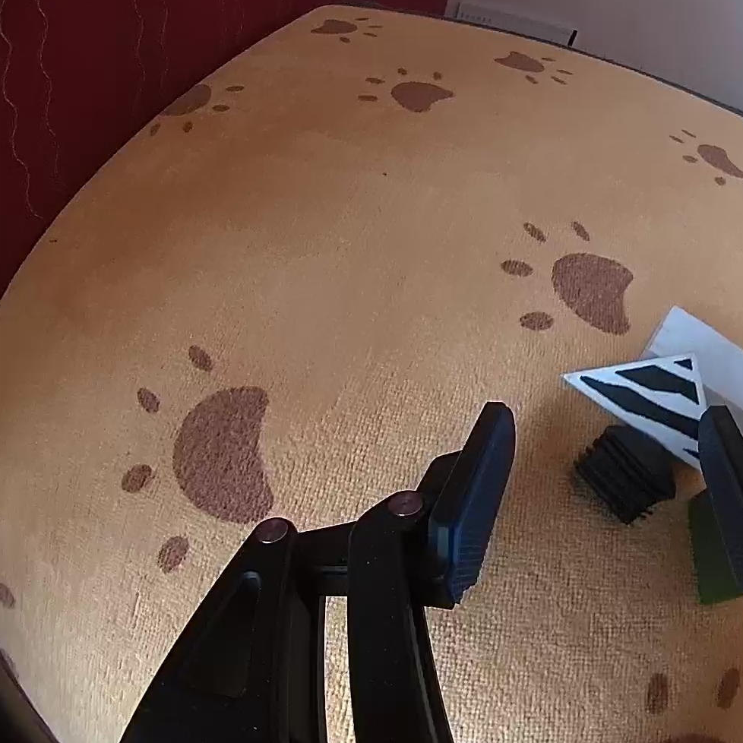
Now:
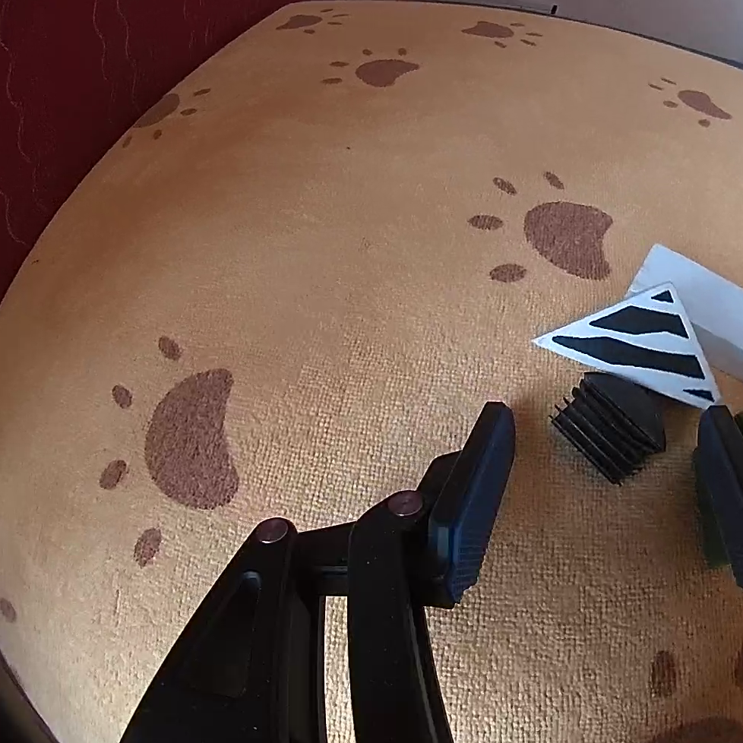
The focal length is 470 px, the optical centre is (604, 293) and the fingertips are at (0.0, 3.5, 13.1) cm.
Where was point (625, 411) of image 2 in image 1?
[639, 459]
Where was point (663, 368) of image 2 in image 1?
[676, 427]
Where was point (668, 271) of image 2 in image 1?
[684, 333]
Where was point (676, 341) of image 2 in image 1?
[689, 405]
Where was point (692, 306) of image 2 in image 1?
[704, 369]
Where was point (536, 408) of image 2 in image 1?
[559, 452]
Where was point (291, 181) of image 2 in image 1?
[325, 202]
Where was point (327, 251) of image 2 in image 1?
[362, 280]
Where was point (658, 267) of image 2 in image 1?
[675, 329]
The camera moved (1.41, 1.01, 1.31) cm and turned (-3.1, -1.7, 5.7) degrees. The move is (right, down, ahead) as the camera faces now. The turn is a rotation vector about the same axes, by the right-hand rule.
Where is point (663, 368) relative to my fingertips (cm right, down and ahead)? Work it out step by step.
Same point in image 1: (676, 427)
Lens distortion: small
Without the rotation = (676, 427) rotated by (3.1, 1.7, -5.7) degrees = (701, 392)
Parallax in x = 701 − 663 = 38 px
Pixels from centre = 701 − 604 = 97 px
Depth = (focal length × move right − pixels from centre × move ahead) / parallax = (470 × 1.41 − 97 × 1.31) / 38 = (662.7 − 127.07) / 38 = 535.63 / 38 = 14.1 cm
Right of the camera = (x − centre x) × depth / focal length = (663 − 604) × 14.1 / 470 = 1.8 cm
Down from the camera = (y − centre y) × depth / focal length = (368 − 293) × 14.1 / 470 = 2.2 cm
From the fingertips = (right, down, depth) − fingertips = (1.8, 2.2, 14.1) − (0.0, 3.5, 13.1) = (1.8, -1.3, 1.0) cm
Between the fingers? maybe
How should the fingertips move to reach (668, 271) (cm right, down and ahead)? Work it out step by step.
Same point in image 1: (684, 333)
Lens distortion: small
Without the rotation = (684, 333) rotated by (3.1, 1.7, -5.7) degrees = (701, 299)
Parallax in x = 701 − 668 = 33 px
Pixels from centre = 701 − 604 = 97 px
Depth = (focal length × move right − pixels from centre × move ahead) / parallax = (470 × 1.41 − 97 × 1.31) / 33 = (662.7 − 127.07) / 33 = 535.63 / 33 = 16.2 cm
Right of the camera = (x − centre x) × depth / focal length = (668 − 604) × 16.2 / 470 = 2.2 cm
Down from the camera = (y − centre y) × depth / focal length = (271 − 293) × 16.2 / 470 = -0.8 cm
From the fingertips = (right, down, depth) − fingertips = (2.2, -0.8, 16.2) − (0.0, 3.5, 13.1) = (2.2, -4.3, 3.1) cm
Between the fingers? no
